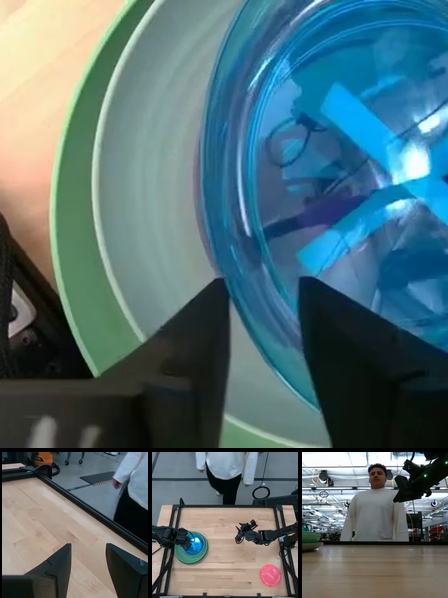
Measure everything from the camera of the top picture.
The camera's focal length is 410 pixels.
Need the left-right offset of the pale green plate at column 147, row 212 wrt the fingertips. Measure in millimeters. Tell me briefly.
For the pale green plate at column 147, row 212: 43 mm left.
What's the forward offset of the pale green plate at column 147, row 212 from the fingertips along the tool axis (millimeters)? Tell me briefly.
About 66 mm, forward only.
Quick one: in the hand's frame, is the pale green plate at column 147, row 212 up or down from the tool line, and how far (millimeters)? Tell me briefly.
Moving 4 mm up aligns it.
